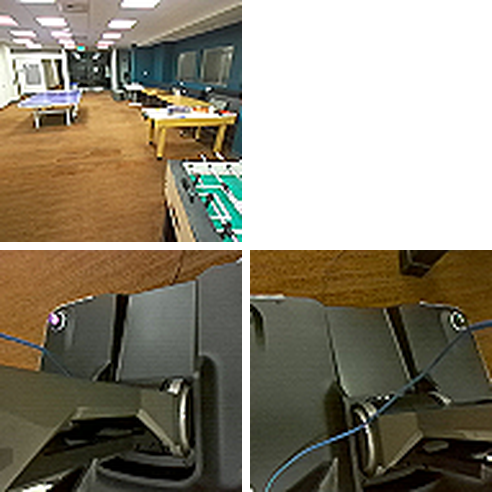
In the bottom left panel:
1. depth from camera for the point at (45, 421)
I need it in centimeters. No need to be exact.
15
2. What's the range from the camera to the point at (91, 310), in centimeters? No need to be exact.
59
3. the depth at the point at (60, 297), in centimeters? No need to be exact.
103
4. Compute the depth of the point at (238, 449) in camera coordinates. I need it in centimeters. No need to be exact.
35
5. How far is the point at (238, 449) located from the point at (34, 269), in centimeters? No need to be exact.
113
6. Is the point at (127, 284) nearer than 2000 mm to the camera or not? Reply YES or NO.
YES
